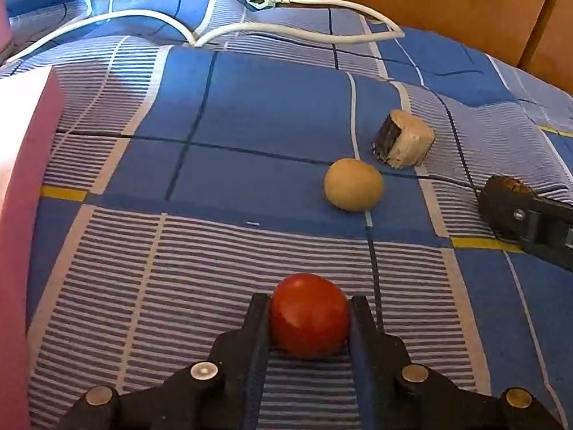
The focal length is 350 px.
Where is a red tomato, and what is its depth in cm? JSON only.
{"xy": [309, 313], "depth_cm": 10.8}
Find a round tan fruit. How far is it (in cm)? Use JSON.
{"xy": [354, 184], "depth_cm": 15.9}
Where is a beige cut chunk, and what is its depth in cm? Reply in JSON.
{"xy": [404, 139], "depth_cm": 18.7}
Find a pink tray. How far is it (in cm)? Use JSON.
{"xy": [18, 216], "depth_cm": 10.4}
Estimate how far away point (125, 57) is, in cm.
20.5
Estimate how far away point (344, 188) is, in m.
0.159
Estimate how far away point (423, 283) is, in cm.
14.7
